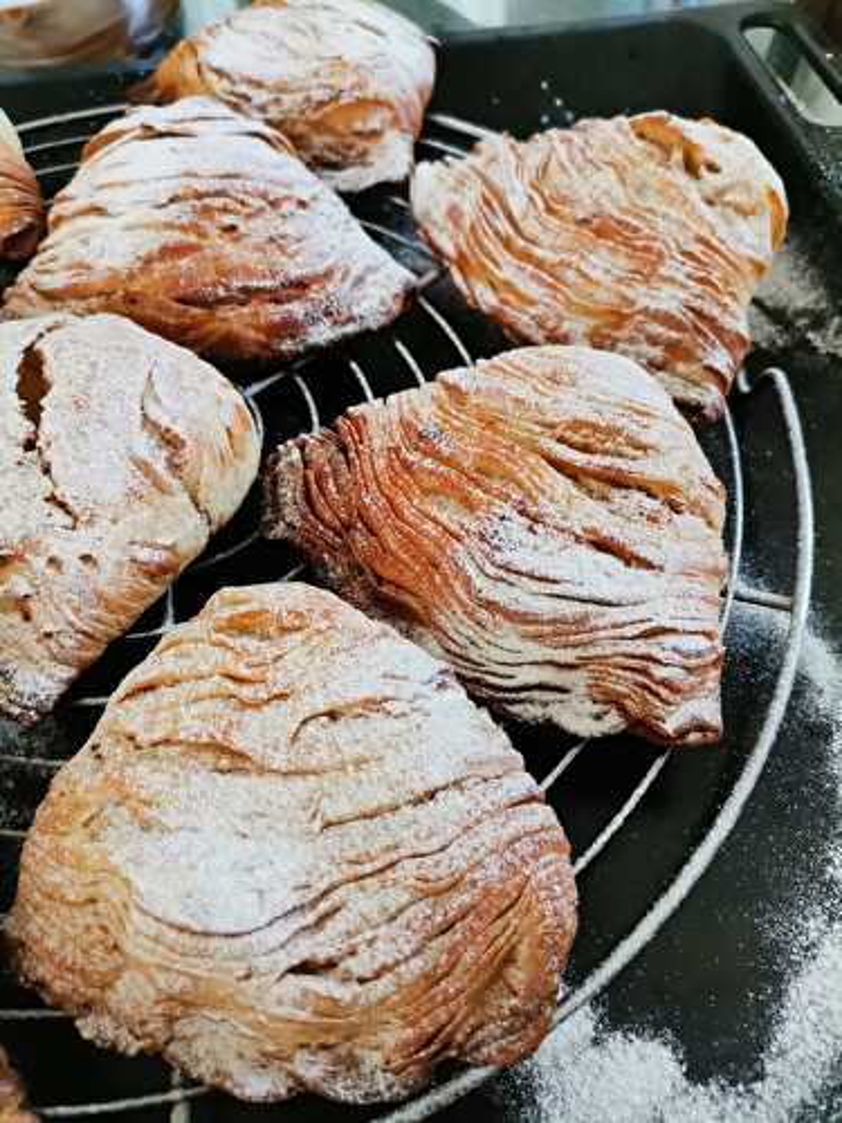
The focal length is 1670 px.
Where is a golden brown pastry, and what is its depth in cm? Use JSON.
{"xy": [297, 863], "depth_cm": 30.1}
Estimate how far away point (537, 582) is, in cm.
35.2
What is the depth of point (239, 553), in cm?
40.7
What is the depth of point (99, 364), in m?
0.375
